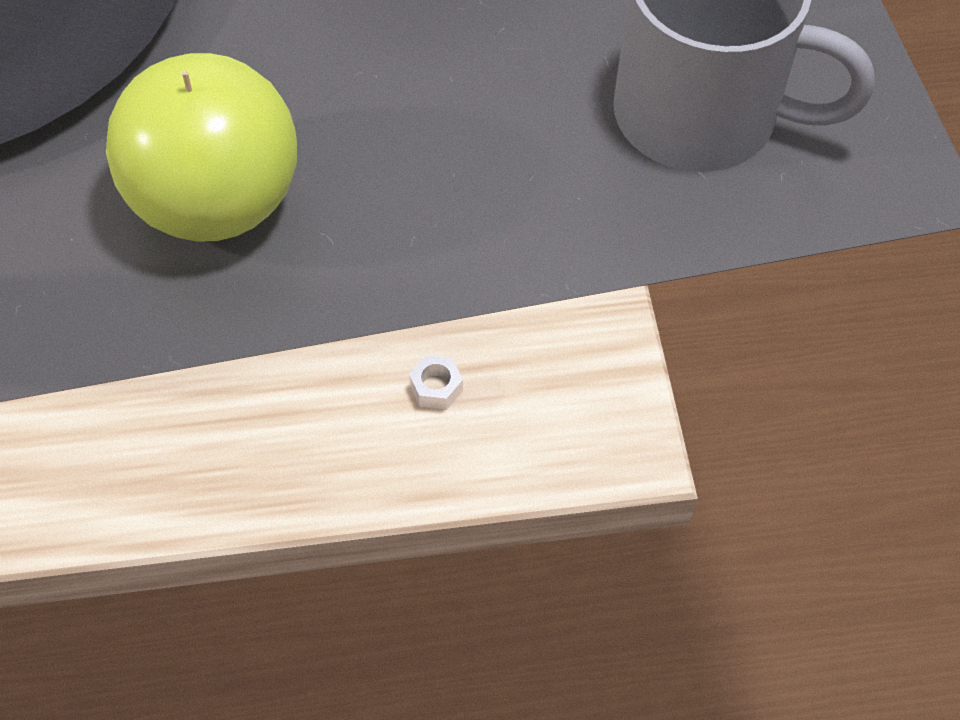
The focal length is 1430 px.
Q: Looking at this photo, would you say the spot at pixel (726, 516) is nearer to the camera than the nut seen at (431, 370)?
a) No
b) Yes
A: a
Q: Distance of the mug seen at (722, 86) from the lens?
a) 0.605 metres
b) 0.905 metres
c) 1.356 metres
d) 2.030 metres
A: a
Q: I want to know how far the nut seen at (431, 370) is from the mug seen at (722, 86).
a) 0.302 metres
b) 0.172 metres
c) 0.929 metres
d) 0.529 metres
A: b
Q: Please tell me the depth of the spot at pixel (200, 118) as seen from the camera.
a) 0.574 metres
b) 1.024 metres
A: a
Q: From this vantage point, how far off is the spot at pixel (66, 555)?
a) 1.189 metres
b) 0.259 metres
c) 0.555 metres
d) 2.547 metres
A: c
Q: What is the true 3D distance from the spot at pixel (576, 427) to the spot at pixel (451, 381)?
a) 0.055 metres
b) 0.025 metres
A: a
